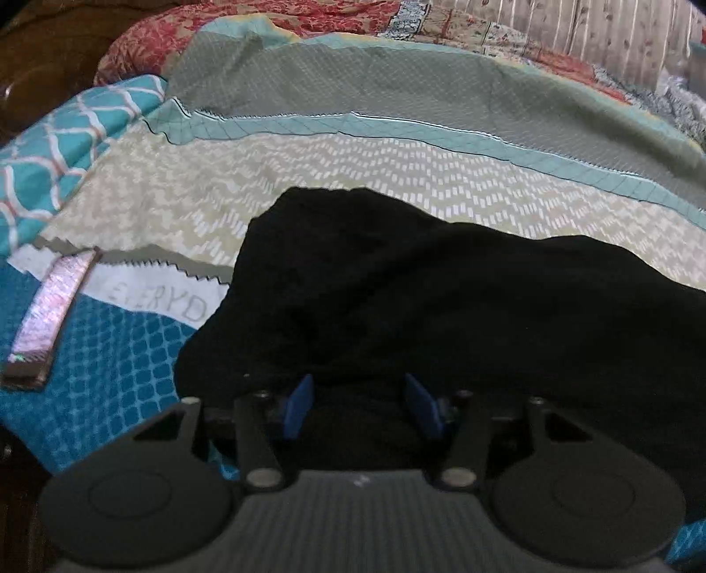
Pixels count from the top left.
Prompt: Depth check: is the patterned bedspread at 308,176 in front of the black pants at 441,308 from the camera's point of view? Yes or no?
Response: no

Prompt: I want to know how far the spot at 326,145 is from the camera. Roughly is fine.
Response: 36 cm

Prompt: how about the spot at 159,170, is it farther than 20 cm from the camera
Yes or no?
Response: yes

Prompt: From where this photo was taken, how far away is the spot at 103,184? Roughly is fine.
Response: 34 cm

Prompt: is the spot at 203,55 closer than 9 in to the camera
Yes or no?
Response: no

